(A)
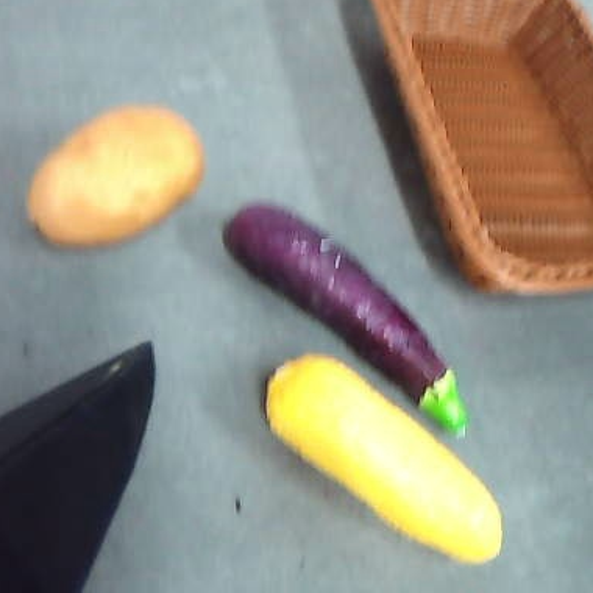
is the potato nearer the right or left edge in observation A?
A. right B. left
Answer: B
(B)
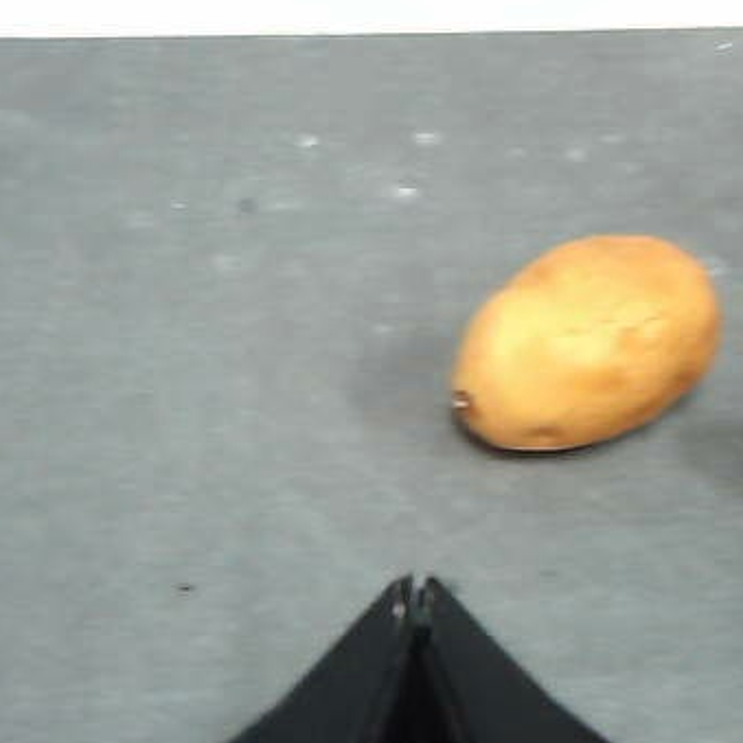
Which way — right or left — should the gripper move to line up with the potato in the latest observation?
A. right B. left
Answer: A
